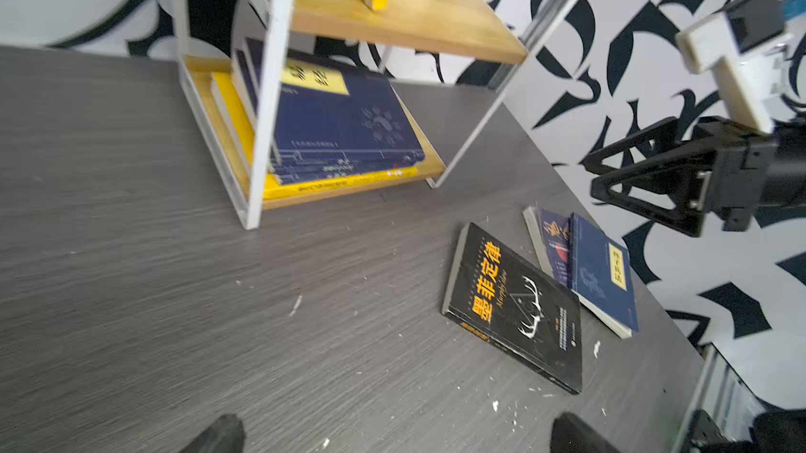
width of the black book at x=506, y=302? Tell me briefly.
About 21.6 cm, judging by the image.
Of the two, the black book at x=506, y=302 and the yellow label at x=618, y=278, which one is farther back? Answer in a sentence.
That would be the yellow label.
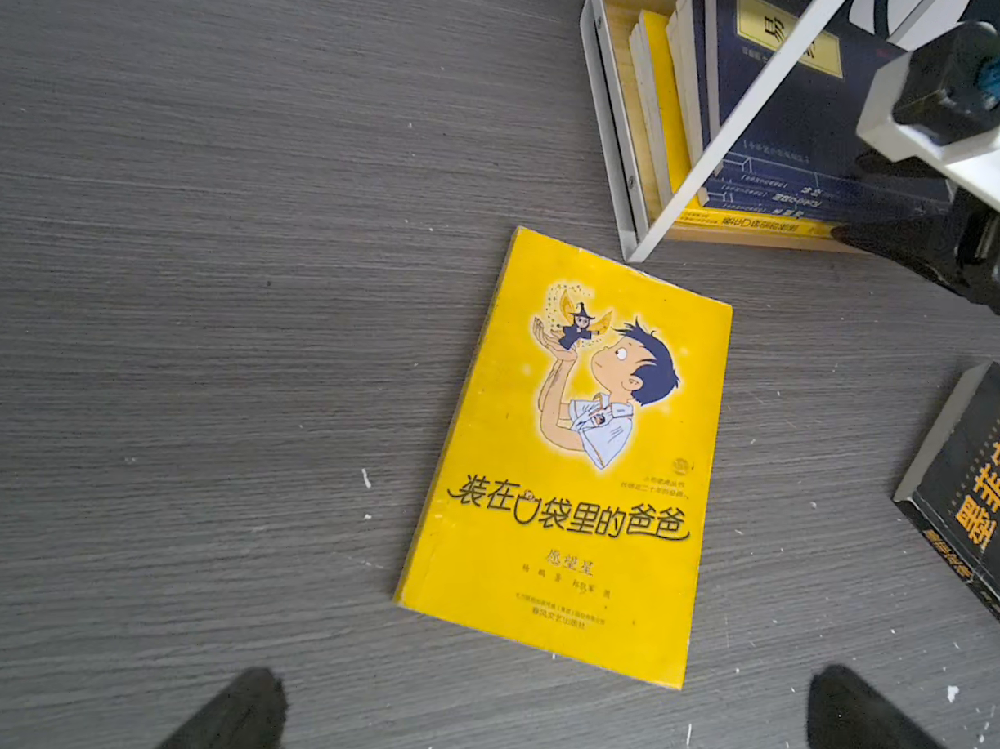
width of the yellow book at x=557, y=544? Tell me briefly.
About 14.4 cm, judging by the image.
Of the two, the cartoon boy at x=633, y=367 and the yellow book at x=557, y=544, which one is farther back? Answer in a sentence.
That would be the cartoon boy.
